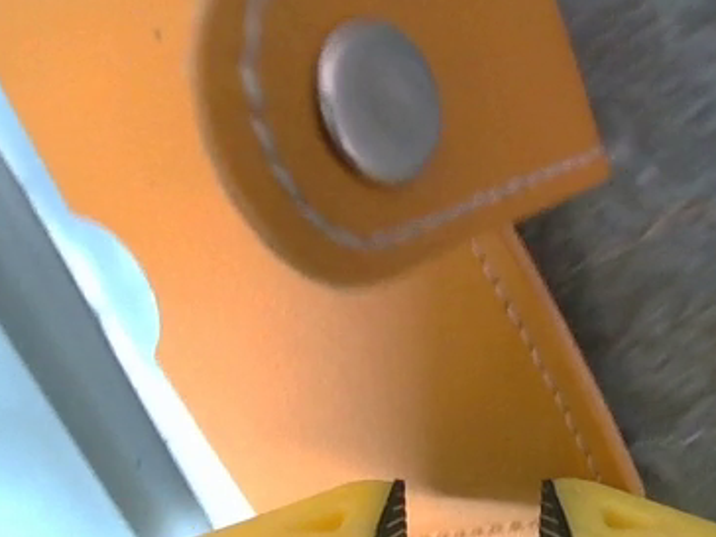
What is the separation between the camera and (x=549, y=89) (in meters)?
0.074

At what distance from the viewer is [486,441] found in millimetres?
91

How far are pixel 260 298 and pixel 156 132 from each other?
24 mm

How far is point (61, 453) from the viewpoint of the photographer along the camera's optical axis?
4.99 inches

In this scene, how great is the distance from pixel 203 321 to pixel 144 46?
35 millimetres

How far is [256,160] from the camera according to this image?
54mm

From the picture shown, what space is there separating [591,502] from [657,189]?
1.34 inches

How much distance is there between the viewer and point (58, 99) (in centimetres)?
10.2

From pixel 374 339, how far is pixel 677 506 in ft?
0.139

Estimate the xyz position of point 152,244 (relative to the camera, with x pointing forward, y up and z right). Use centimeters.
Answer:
(10.4, 0.3, -2.6)

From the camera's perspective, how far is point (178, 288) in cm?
10.5

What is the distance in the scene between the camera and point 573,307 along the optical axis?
8.9cm

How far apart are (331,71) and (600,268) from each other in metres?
0.045

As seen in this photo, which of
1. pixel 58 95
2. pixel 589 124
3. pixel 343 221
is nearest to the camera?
pixel 343 221

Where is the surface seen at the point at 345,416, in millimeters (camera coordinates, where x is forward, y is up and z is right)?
(99, -18, -1)

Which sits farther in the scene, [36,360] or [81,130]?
[36,360]

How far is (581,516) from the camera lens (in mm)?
77

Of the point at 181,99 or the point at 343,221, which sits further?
the point at 181,99

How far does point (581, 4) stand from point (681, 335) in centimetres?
3.8

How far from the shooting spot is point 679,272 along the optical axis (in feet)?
0.266

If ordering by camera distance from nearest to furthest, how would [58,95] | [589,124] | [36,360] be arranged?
[589,124]
[58,95]
[36,360]

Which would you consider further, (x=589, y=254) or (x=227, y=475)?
(x=227, y=475)

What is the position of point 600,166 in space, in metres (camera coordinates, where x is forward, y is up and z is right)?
(0.080, 0.011, 0.026)
